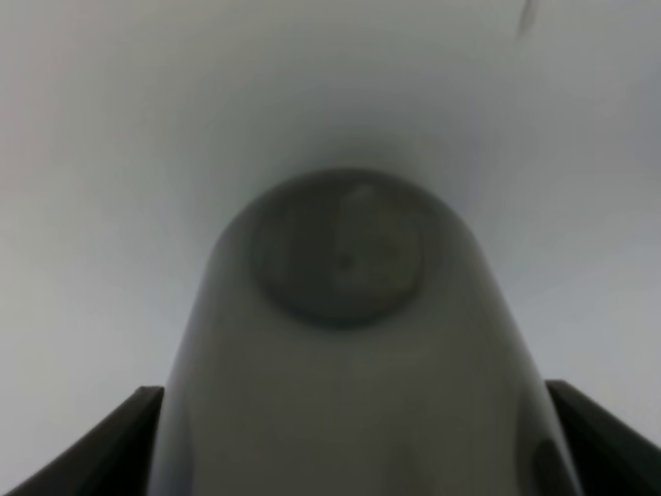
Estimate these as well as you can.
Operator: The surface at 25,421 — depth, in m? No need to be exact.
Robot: 0.19 m
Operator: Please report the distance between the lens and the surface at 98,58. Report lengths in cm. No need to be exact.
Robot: 13 cm
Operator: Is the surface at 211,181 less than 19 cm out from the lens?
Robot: yes
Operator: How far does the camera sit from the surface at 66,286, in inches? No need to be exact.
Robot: 6 in
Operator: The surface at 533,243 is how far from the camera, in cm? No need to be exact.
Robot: 17 cm
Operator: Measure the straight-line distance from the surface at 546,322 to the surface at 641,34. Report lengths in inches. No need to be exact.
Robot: 3 in
